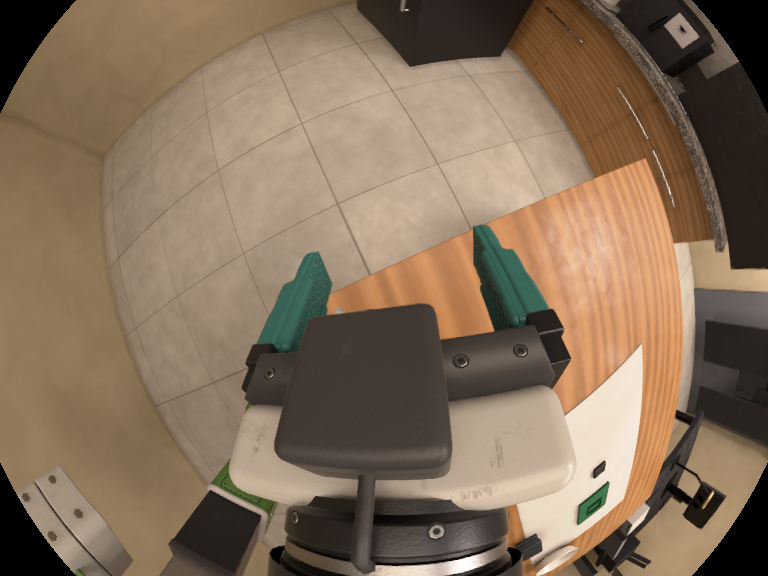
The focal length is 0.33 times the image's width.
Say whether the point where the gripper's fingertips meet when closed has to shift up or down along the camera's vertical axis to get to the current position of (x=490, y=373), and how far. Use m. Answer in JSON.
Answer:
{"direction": "down", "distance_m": 0.042}

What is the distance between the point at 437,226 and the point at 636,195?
38.51 inches

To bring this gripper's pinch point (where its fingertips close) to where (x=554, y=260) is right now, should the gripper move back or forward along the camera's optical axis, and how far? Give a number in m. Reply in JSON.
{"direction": "forward", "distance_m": 0.254}

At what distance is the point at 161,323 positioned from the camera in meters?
1.261

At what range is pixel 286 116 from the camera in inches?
49.11

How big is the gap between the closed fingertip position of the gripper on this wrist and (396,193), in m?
1.231

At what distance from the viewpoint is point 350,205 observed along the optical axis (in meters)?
1.282

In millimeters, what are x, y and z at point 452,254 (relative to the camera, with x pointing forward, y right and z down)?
(403, 112, -55)

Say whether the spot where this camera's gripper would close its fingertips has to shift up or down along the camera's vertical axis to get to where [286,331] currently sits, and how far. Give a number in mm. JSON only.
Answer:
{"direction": "down", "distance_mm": 39}

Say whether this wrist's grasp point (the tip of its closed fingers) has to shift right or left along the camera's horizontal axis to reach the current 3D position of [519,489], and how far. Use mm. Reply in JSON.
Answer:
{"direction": "right", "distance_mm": 21}

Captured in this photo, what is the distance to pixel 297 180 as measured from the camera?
1.267m

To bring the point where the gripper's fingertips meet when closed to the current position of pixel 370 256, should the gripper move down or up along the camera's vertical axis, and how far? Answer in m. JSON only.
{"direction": "up", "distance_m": 0.142}

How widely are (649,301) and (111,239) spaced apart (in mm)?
3157

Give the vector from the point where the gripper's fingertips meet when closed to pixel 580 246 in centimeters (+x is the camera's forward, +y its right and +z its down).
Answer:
(25.5, 39.9, -6.6)

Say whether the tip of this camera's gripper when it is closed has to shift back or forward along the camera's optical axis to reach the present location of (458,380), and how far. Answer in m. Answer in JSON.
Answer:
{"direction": "back", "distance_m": 0.095}

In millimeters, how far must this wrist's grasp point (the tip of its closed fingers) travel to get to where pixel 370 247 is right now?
1155

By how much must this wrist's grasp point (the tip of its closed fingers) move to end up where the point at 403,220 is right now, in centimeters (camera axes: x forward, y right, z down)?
(113.7, 9.4, -33.3)

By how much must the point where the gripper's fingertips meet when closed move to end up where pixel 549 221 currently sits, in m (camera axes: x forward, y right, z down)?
(0.251, 0.311, -0.109)

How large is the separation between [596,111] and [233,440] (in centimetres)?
332.8

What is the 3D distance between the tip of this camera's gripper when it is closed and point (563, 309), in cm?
43.6
